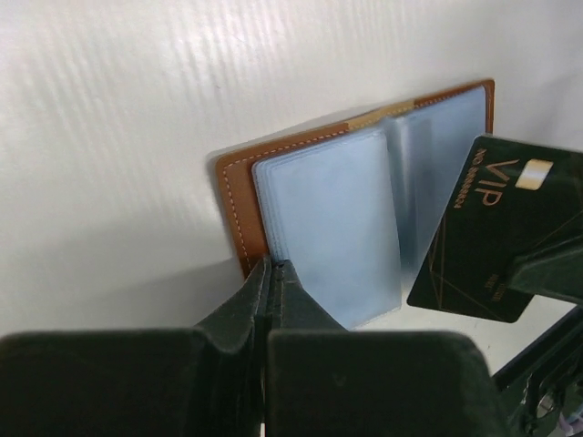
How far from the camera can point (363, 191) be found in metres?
0.16

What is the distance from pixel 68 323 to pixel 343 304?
11.3 cm

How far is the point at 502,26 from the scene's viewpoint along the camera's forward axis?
0.19m

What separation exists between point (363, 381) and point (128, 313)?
0.12 meters

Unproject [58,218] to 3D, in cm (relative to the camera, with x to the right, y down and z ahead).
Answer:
(-7.5, -0.1, 11.2)

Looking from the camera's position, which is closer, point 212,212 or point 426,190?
point 212,212

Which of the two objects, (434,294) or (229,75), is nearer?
(229,75)

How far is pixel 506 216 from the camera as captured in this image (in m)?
0.14

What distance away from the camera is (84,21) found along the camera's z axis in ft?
0.34

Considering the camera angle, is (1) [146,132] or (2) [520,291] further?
(2) [520,291]

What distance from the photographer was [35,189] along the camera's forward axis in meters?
0.11

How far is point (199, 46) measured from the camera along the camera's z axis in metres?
0.12

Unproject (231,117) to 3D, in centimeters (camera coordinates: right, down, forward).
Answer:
(-2.3, -3.9, 13.1)

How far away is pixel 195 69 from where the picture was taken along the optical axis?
0.12 meters

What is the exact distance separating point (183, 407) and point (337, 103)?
0.14 metres

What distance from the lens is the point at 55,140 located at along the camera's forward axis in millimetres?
106

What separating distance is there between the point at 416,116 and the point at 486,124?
0.05m

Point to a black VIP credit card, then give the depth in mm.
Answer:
(496,232), 147 mm
